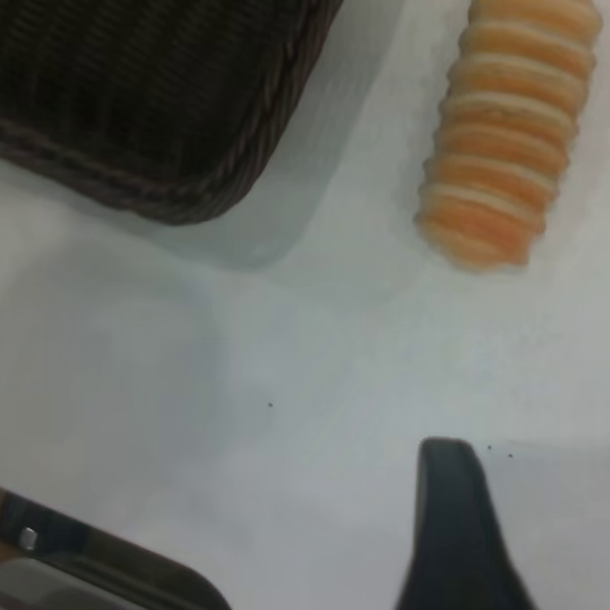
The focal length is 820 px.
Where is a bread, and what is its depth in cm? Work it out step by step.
Position in the image: (514, 109)
Endpoints: (443, 98), (577, 135)
Size in the image = sqrt((577 - 443)**2 + (135 - 98)**2) = 139 px
Physical size ~ 6.4 cm
Distance = focal length * physical size / size in the image = 820 * 6.4 / 139 = 37.8 cm
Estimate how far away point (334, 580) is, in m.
0.384
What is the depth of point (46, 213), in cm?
45.3
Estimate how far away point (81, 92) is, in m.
0.451
